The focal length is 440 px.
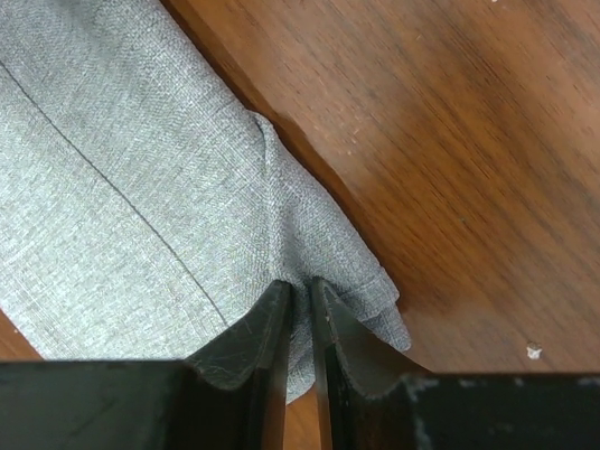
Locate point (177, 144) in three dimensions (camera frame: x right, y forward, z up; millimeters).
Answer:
(-41, 148, 27)

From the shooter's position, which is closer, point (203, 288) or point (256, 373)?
point (256, 373)

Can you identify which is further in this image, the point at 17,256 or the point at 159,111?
the point at 17,256

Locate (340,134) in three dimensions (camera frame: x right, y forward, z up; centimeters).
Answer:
(1.2, 13.5, 2.7)

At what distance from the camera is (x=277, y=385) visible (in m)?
0.10

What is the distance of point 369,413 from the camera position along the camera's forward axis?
0.05 meters

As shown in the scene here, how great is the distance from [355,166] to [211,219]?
54 mm

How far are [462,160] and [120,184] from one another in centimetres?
12.1

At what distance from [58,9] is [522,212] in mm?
159

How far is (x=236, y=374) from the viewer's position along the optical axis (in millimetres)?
71

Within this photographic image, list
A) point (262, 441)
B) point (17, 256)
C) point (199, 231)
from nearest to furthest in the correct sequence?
point (262, 441) → point (199, 231) → point (17, 256)

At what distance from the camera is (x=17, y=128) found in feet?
0.57

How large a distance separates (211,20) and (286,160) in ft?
0.16

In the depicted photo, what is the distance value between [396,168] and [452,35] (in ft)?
0.13

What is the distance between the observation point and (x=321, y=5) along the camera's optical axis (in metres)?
0.12

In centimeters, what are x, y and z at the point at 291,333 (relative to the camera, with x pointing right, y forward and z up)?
(-0.3, 15.3, -3.8)

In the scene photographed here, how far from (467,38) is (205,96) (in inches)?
3.02

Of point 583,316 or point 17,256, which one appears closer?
point 583,316

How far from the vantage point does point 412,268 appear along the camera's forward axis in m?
0.14

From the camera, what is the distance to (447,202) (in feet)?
0.43

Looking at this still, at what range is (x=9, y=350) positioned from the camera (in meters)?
0.25

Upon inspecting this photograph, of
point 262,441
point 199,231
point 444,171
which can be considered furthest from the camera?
point 199,231

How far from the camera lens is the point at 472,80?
0.12 m
